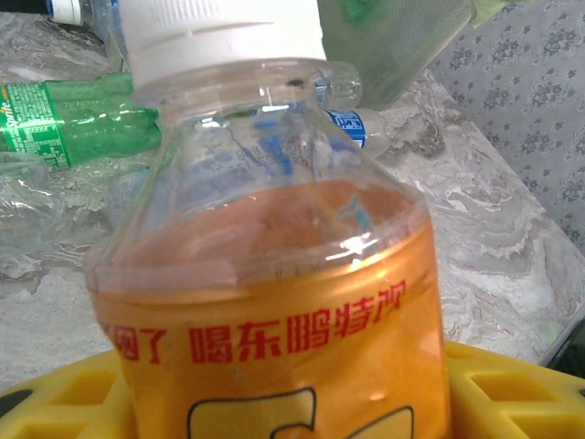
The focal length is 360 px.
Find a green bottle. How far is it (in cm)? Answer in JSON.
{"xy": [69, 123], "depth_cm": 23.8}
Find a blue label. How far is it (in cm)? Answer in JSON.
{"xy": [348, 121], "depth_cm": 37.9}
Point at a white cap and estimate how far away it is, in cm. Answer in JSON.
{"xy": [174, 37], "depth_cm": 5.8}
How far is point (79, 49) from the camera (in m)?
0.345
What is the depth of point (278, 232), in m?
0.050
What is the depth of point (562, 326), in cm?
45.6
